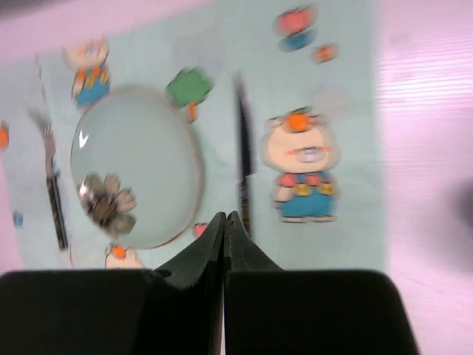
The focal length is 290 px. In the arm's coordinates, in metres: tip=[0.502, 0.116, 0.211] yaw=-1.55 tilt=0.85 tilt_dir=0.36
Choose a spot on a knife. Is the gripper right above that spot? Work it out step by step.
Knife: pixel (242, 163)
Going straight down, the gripper lands at: (291, 183)
Offset right in the image ≈ -0.055 m
Offset up in the image ≈ 0.021 m
Image right, in the arm's axes = (cos(yaw), sin(yaw)) = (cos(-1.55), sin(-1.55)) = (0.021, -1.000)
Image up, in the arm's axes = (-sin(yaw), cos(yaw)) = (1.000, 0.021)
Move = offset right * image right + offset up * image up = -0.055 * (0.021, -1.000) + 0.021 * (1.000, 0.021) = (0.020, 0.055) m
New position = tip + move = (0.502, 0.116) + (0.020, 0.055) = (0.522, 0.171) m
Distance to move = sqrt(0.020^2 + 0.055^2) = 0.059 m
Lined up (within 0.02 m)? 0.059 >= 0.02, so no
